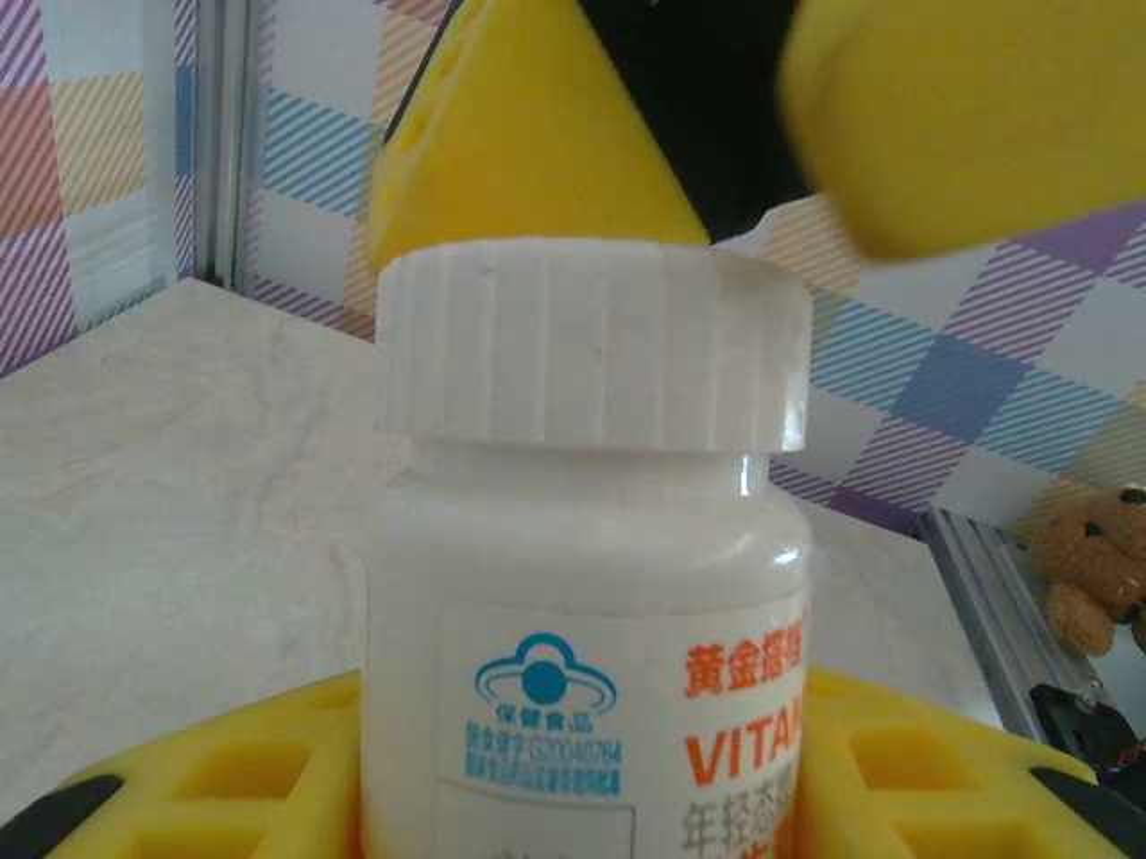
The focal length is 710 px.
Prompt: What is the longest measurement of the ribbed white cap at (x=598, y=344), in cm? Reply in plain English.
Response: At full length, the ribbed white cap at (x=598, y=344) measures close to 3.6cm.

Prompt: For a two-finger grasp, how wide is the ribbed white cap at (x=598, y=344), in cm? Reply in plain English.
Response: From the image, the width of the ribbed white cap at (x=598, y=344) is estimated at 1.4cm.

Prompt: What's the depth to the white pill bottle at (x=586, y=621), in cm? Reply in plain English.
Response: The white pill bottle at (x=586, y=621) has a depth from the camera of 4.8cm.

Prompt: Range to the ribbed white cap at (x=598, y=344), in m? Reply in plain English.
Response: The depth of the ribbed white cap at (x=598, y=344) is 0.048m.

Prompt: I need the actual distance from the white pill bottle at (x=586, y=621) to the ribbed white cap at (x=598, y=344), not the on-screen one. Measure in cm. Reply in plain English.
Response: The distance separating the white pill bottle at (x=586, y=621) and the ribbed white cap at (x=598, y=344) is roughly 1.9cm.

